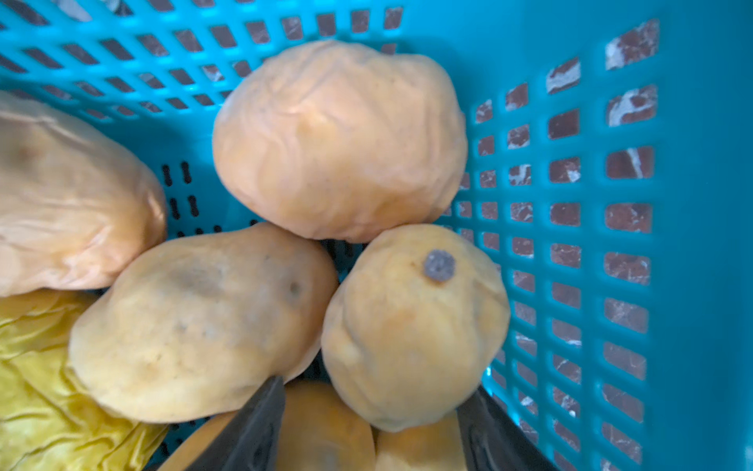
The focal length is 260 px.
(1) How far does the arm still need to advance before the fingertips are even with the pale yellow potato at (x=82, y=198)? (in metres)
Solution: 0.020 m
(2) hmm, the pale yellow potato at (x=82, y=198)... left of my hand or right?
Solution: left
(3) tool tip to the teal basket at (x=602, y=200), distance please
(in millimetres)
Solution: 89 mm
